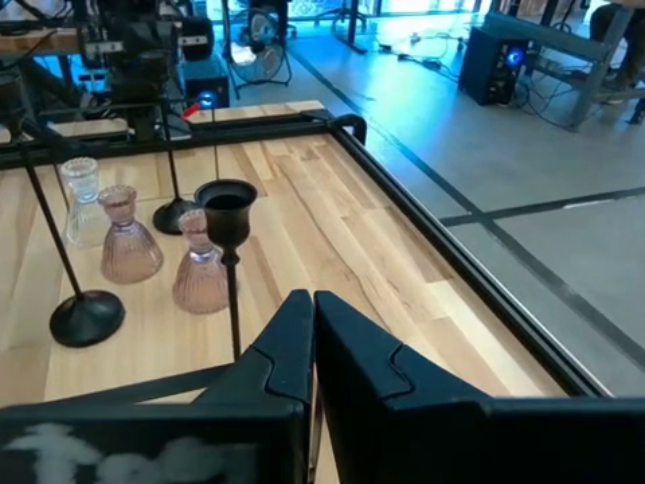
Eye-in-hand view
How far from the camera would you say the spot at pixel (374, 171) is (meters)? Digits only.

0.770

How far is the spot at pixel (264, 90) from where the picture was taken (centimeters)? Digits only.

389.5

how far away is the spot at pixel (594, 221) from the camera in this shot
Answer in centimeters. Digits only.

253.6

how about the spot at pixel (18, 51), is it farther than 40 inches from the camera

yes

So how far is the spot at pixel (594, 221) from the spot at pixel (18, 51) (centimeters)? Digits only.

283.7

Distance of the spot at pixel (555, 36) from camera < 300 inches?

yes

